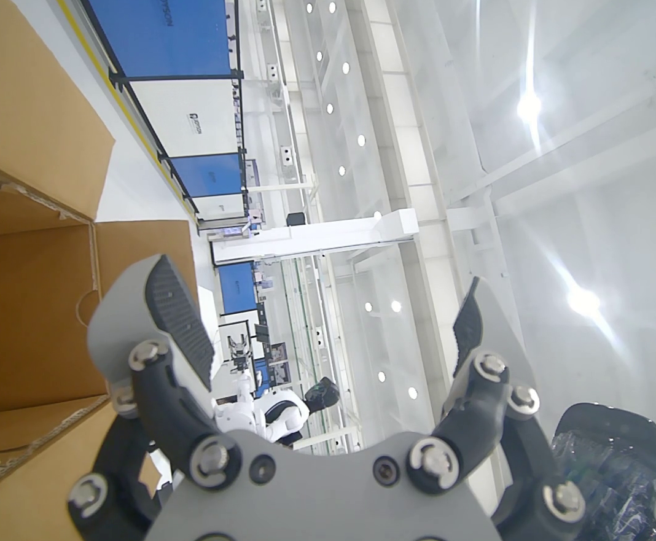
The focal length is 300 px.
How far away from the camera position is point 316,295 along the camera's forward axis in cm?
780.8

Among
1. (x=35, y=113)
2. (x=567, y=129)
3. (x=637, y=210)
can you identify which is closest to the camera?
(x=35, y=113)

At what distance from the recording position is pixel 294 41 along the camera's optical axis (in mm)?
7365

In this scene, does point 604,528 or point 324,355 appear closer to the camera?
point 604,528

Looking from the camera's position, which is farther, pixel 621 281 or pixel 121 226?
pixel 621 281

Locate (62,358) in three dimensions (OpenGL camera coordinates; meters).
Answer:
(-0.330, -0.110, -0.348)

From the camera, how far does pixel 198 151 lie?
3.465 m

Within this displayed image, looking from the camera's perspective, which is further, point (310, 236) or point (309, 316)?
point (309, 316)

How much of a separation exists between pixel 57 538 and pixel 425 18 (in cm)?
669.4

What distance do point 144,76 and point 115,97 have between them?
0.981ft

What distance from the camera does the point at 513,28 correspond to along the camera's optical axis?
11.742ft

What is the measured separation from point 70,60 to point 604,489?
284.9 cm

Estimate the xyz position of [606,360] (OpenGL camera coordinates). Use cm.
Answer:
(340.6, -111.3, -345.2)

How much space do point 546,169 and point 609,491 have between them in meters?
4.526

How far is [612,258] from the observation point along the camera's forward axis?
3.268m

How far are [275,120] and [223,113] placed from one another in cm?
469.2

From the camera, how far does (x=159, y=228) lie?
0.414 meters

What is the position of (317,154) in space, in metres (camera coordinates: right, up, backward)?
(-0.264, 3.101, -7.726)

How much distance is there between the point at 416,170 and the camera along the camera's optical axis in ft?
17.177

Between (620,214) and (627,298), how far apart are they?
964 mm

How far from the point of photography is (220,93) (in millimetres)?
2649

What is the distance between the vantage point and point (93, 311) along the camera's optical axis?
1.200ft

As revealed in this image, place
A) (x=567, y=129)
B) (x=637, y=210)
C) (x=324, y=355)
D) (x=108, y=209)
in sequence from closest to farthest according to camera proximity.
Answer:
(x=108, y=209), (x=637, y=210), (x=567, y=129), (x=324, y=355)
